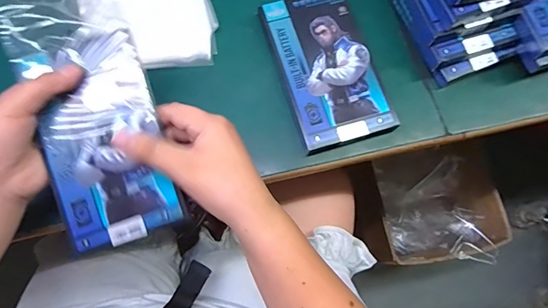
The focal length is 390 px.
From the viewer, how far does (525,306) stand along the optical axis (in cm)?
106.9

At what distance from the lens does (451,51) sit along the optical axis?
39.7 cm

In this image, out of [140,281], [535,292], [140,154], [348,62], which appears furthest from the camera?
[535,292]

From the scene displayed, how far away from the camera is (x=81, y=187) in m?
0.303

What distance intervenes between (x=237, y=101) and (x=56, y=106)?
173 mm

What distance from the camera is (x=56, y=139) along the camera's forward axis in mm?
300

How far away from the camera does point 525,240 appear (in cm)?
109.0

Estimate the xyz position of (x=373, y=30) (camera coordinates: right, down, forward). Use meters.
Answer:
(0.105, -0.131, 0.420)

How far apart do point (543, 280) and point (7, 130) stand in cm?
123.8

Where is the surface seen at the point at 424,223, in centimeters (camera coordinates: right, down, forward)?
(33.6, 15.6, 91.1)

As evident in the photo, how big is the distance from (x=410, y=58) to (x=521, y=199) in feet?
3.393

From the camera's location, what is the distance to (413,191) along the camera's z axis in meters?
0.895

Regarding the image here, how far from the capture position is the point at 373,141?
0.404m

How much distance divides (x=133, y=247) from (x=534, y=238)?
104.0 centimetres

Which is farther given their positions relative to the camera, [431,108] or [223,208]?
[431,108]

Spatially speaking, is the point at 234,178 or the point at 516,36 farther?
the point at 516,36

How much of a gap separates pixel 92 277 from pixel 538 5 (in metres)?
0.578

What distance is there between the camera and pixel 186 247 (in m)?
0.554

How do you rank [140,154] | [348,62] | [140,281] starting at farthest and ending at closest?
1. [140,281]
2. [348,62]
3. [140,154]

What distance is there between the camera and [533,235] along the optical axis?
1.083 metres

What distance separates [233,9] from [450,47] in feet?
0.738

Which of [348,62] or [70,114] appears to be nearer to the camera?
[70,114]

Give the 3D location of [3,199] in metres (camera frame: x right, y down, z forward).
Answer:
(-0.201, 0.034, 0.283)
